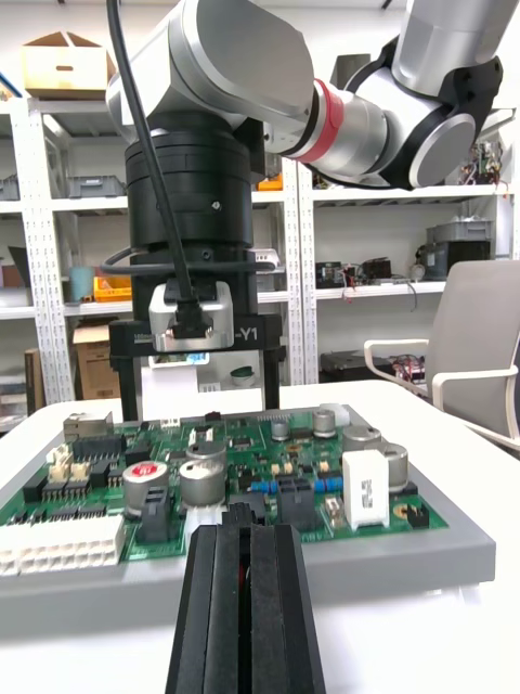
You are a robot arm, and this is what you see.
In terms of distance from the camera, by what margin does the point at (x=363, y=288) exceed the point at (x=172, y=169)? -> Around 220 cm.
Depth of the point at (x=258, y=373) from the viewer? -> Around 279 cm.
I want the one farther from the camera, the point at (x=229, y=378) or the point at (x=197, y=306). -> The point at (x=229, y=378).
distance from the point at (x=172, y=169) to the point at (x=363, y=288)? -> Around 231 cm.
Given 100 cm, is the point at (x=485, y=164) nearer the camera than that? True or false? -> False.
